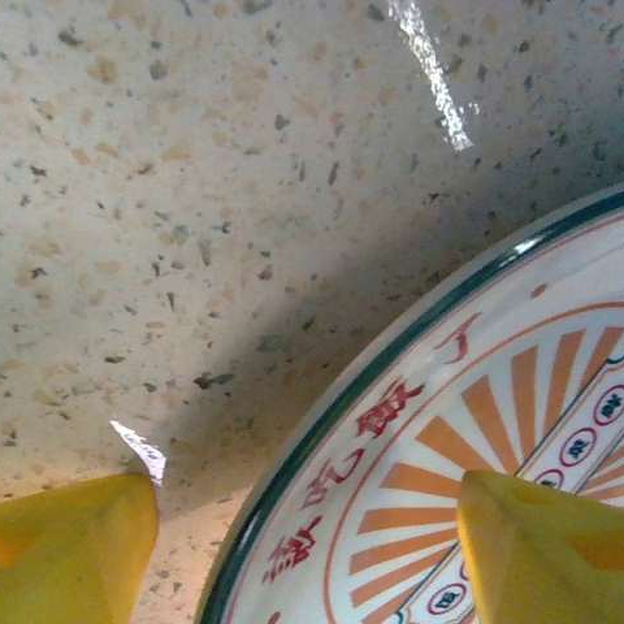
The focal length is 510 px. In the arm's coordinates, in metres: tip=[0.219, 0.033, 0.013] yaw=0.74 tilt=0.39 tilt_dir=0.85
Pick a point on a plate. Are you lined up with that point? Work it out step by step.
Plate: pixel (547, 367)
Where the gripper would land: (301, 497)
Error right in the picture ≈ 0.055 m
Error up in the picture ≈ 0.015 m
Picture right, in the arm's axes = (cos(yaw), sin(yaw)) = (cos(0.74), sin(0.74)) = (0.738, 0.674)
Picture up, in the arm's axes = (-sin(yaw), cos(yaw)) = (-0.674, 0.738)
Move = error right × picture right + error up × picture up = 0.055 × (0.738, 0.674) + 0.015 × (-0.674, 0.738) = (0.030, 0.048) m
Goal = tip + move = (0.219, 0.033) + (0.030, 0.048) = (0.249, 0.081) m
Length of the move = √(0.030² + 0.048²) = 0.057 m
Lined up (within 0.02 m)? 0.057 ≥ 0.02, so no
